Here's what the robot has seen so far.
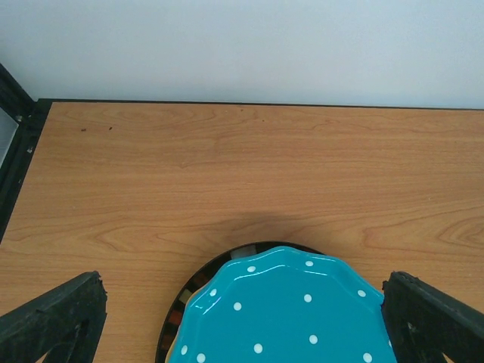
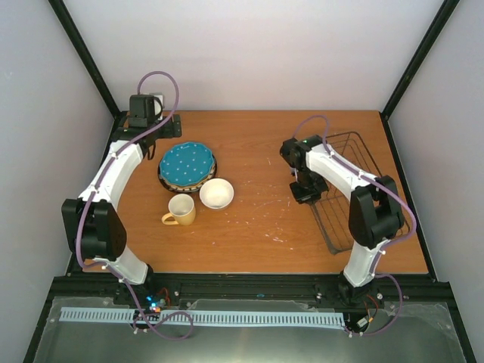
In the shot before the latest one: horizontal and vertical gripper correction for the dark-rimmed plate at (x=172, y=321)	Left 3 in; down 6 in
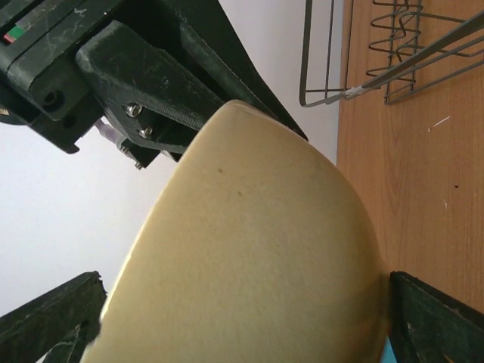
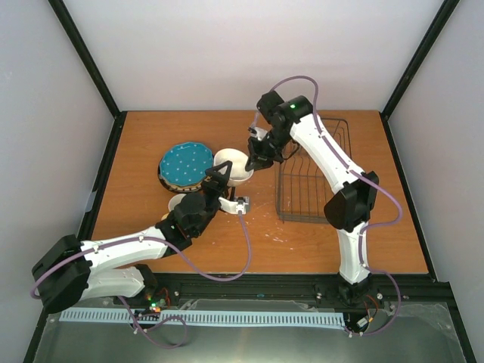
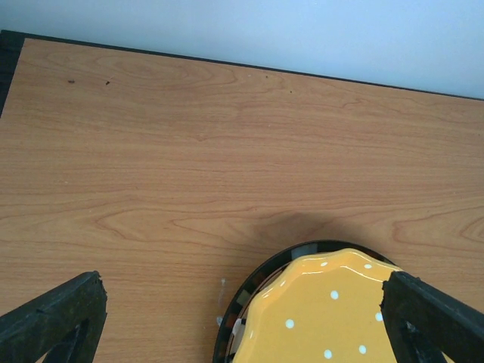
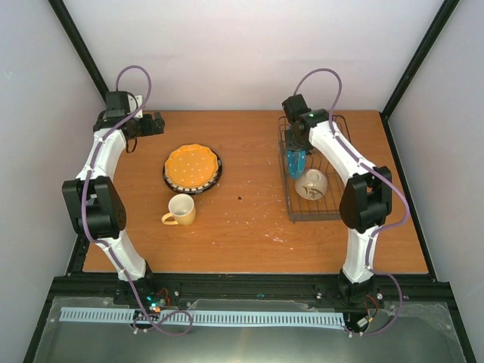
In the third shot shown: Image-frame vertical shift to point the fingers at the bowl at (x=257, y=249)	Up
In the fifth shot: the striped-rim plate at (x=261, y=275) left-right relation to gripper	Right
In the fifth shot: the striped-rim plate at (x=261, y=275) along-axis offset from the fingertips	5 in
